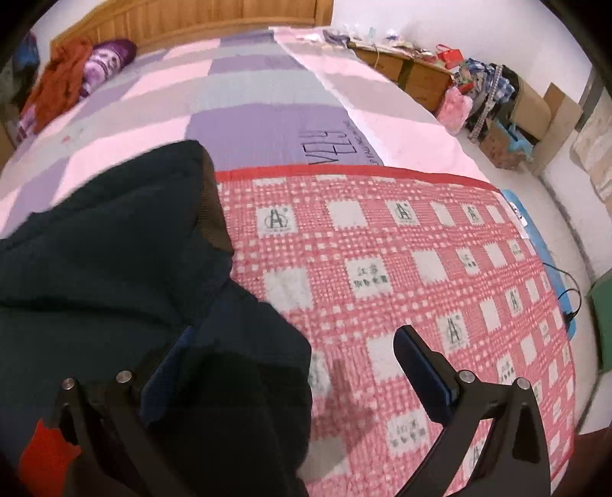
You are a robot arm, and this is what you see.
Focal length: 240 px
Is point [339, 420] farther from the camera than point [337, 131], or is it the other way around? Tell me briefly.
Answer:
Point [337, 131], it's more distant.
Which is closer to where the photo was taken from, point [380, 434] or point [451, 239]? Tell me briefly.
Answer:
point [380, 434]
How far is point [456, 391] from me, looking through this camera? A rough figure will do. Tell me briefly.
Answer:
Point [456, 391] sits about 6 centimetres away.
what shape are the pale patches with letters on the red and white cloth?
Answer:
roughly square
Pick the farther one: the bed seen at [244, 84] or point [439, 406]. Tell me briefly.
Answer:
My answer is the bed seen at [244, 84].
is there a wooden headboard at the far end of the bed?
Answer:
yes, there's a wooden headboard back there.
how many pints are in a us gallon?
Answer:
8 pints
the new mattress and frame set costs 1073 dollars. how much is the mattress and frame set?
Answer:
1073 dollars
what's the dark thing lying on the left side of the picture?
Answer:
it's a dark piece of clothing that looks like a jacket.
